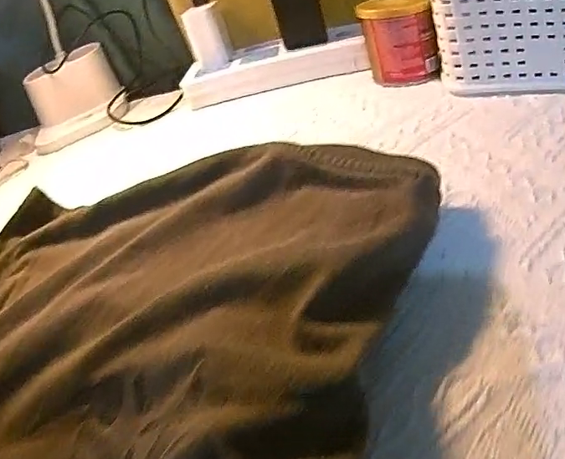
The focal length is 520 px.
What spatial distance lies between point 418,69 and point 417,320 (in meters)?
0.233

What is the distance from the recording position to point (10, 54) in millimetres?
504

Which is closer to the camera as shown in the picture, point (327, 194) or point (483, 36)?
point (327, 194)

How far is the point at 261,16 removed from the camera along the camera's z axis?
444mm

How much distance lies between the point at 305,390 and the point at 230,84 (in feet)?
1.089

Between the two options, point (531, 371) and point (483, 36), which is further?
point (483, 36)

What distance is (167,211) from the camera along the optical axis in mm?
246

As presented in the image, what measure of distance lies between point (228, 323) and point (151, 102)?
38.2cm

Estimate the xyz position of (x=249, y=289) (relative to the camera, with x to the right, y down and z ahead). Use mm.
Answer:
(-11, 21, 181)

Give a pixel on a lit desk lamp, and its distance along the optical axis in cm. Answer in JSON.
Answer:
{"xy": [59, 85], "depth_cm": 48.5}

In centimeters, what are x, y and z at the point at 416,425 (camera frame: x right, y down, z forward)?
(4.2, 6.1, 15.0)

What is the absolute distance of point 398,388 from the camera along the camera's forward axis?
0.536ft

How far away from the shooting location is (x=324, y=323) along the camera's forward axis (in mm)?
164

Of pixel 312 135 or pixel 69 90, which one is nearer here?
pixel 312 135

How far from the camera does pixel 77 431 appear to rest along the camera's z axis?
6.64 inches

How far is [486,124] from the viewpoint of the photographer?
28.8 cm

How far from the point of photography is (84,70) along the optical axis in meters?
0.488

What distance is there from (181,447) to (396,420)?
0.224ft
